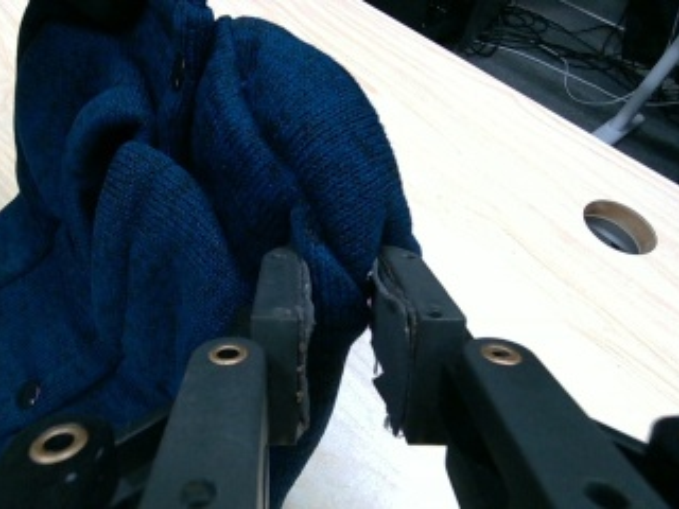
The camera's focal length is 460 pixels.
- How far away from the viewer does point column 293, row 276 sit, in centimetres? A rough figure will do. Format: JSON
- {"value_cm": 8}
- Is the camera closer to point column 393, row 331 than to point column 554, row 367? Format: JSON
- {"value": true}
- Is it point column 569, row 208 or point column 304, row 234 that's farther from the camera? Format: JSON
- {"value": "point column 569, row 208"}
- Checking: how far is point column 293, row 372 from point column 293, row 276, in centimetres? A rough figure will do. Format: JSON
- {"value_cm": 2}
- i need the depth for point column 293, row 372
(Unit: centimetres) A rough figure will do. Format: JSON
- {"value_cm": 7}
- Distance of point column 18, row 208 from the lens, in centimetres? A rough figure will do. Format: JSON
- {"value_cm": 23}
